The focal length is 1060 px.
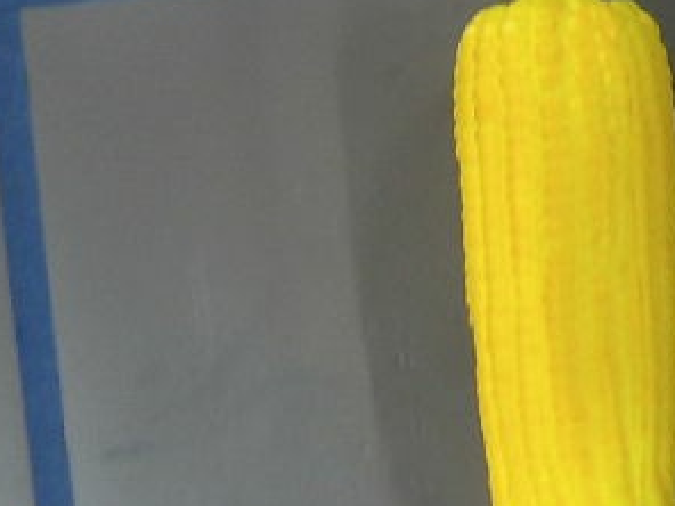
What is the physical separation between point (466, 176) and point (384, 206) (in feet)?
0.120

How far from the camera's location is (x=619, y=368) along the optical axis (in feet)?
0.741

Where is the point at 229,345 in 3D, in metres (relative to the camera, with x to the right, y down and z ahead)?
(-0.027, 0.024, 0.277)

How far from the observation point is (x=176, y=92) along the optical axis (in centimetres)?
27.7

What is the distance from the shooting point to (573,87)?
0.224m

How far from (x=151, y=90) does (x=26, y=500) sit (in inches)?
4.34

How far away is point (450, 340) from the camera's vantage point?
27.1 centimetres

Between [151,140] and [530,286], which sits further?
[151,140]

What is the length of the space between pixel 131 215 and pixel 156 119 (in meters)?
0.025

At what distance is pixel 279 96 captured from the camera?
0.901ft

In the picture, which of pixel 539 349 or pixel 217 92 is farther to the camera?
pixel 217 92

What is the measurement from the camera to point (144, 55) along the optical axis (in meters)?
0.278

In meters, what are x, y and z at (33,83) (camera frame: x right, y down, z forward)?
(-0.075, -0.042, 0.281)

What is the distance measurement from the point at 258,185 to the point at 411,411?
0.070m

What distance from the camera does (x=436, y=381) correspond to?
272 millimetres

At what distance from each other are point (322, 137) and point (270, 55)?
0.079 ft

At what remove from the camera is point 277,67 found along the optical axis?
0.900 feet

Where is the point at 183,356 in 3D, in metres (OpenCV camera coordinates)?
(-0.039, 0.027, 0.278)

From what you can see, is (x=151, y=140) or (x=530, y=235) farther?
(x=151, y=140)

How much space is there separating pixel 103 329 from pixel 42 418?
28 mm

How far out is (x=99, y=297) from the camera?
0.281 metres
